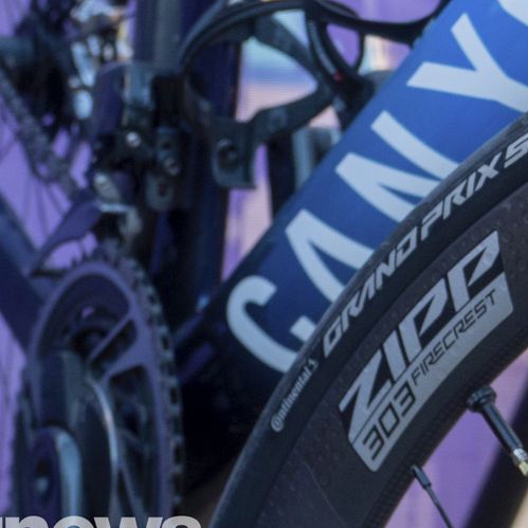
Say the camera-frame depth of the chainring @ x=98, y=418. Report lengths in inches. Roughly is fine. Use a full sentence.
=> The camera sees the chainring @ x=98, y=418 at a depth of 44 inches.
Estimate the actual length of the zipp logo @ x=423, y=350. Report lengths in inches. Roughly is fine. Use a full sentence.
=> A ruler laid along the zipp logo @ x=423, y=350 would read about 4 inches.
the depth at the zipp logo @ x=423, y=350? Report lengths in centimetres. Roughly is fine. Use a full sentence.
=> The zipp logo @ x=423, y=350 has a depth from the camera of 92 centimetres.
